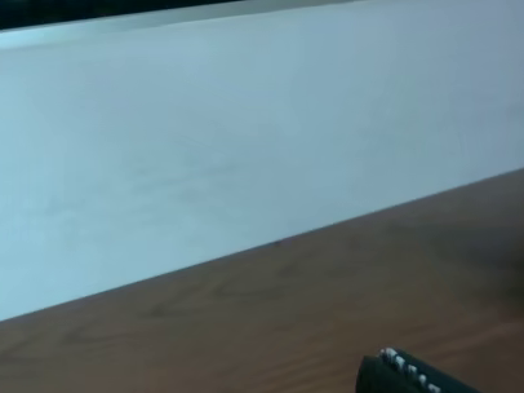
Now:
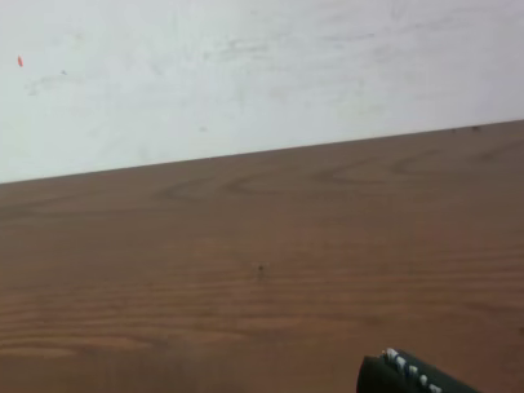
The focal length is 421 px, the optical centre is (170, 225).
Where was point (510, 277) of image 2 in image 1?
[310, 387]
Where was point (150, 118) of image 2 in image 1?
out of view
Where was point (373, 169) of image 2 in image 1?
[199, 297]
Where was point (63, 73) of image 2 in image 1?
out of view
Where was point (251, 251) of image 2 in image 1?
out of view
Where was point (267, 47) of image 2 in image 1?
[87, 200]
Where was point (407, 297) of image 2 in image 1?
out of view
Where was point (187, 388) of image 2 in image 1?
out of view
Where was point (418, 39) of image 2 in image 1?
[213, 181]
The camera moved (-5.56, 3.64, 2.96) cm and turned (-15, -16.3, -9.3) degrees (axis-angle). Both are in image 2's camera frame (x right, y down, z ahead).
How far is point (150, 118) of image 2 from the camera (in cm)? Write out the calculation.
Match in image 1: out of view, so can't triangulate
Depth by eye: about 57.8 cm
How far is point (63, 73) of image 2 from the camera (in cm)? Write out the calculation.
Match in image 1: out of view, so can't triangulate
Depth by eye: about 54.9 cm
